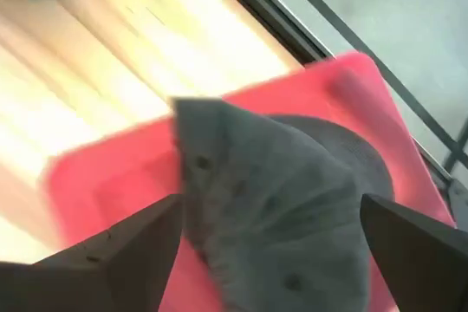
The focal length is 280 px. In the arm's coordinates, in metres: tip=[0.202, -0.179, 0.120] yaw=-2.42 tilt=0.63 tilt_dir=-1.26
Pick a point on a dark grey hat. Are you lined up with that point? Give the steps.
Dark grey hat: pixel (276, 199)
Where the gripper would land if it went straight down: (239, 209)
Offset right in the image: about 0.019 m
Offset up in the image: about 0.005 m
Image right, in the arm's axes = (cos(yaw), sin(yaw)) = (cos(-2.42), sin(-2.42)) = (-0.751, -0.661)
Image up, in the arm's axes = (-sin(yaw), cos(yaw)) = (0.661, -0.751)
Move = offset right * image right + offset up * image up = 0.019 * (-0.751, -0.661) + 0.005 * (0.661, -0.751) = (-0.011, -0.016) m
New position = tip + move = (0.202, -0.179) + (-0.011, -0.016) = (0.191, -0.195) m
Distance to move = sqrt((-0.011)^2 + (-0.016)^2) = 0.019 m
Lined up (within 0.02 m)? 0.019 < 0.02, so yes
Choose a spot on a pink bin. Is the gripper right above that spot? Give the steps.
Pink bin: pixel (94, 174)
Where the gripper would land if it went straight down: (239, 209)
Offset right in the image: about -0.094 m
Offset up in the image: about 0.027 m
Image right, in the arm's axes = (cos(yaw), sin(yaw)) = (cos(-2.42), sin(-2.42)) = (-0.751, -0.661)
Image up, in the arm's axes = (-sin(yaw), cos(yaw)) = (0.661, -0.751)
Move = offset right * image right + offset up * image up = -0.094 * (-0.751, -0.661) + 0.027 * (0.661, -0.751) = (0.088, 0.042) m
New position = tip + move = (0.202, -0.179) + (0.088, 0.042) = (0.290, -0.137) m
Distance to move = sqrt(0.088^2 + 0.042^2) = 0.098 m
Lined up (within 0.02 m)? 0.098 >= 0.02, so no
